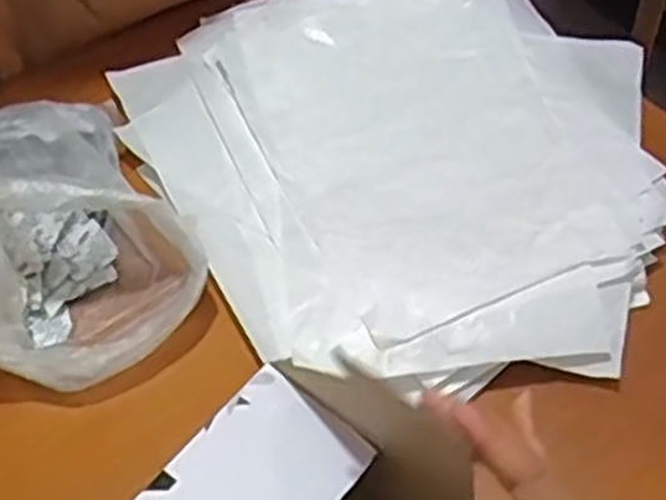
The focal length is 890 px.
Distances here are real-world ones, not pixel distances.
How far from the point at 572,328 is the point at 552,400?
5.1cm

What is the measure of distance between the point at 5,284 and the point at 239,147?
0.687 ft

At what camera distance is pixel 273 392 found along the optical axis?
0.493 m

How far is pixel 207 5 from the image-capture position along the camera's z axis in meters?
0.887

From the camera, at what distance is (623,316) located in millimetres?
603

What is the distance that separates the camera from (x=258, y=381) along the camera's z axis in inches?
19.47

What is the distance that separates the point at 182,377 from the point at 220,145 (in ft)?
0.668

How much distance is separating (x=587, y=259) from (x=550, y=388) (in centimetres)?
9.6

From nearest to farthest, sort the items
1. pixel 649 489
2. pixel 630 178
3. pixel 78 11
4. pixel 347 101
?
pixel 649 489
pixel 630 178
pixel 347 101
pixel 78 11

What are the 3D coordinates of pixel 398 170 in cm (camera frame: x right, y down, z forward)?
(5.1, -6.1, 68.3)

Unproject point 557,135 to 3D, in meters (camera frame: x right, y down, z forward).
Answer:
(0.178, -0.090, 0.697)

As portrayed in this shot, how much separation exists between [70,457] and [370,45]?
0.407 metres

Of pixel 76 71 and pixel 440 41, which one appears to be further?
pixel 76 71

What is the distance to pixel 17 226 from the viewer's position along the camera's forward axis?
661 mm

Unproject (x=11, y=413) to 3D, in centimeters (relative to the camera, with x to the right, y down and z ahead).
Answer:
(-22.0, 11.3, 62.1)

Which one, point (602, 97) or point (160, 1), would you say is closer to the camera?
point (602, 97)

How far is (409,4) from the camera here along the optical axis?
791 mm

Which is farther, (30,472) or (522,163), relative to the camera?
(522,163)

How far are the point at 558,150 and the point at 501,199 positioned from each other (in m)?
0.068

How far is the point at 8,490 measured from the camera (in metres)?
0.595

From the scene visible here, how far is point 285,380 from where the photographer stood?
498 millimetres

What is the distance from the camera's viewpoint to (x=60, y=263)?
659 mm

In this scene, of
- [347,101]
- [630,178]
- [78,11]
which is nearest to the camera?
[630,178]
